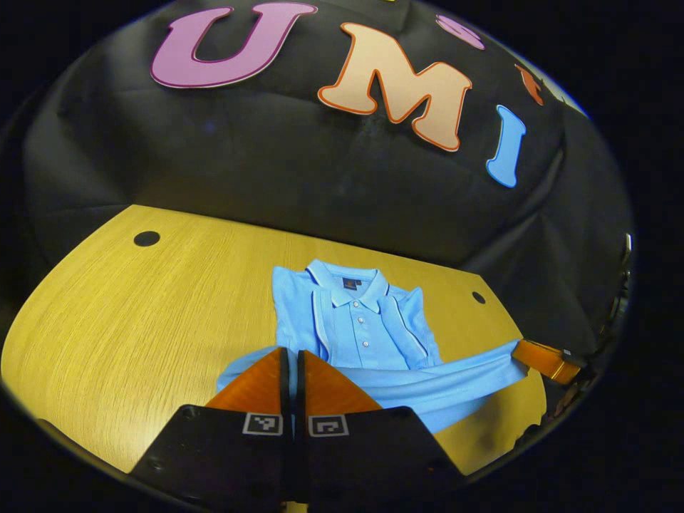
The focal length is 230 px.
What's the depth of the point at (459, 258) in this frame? approximately 658 millimetres
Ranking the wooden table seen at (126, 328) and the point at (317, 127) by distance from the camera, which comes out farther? the point at (317, 127)
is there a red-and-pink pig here no
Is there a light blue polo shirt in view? yes
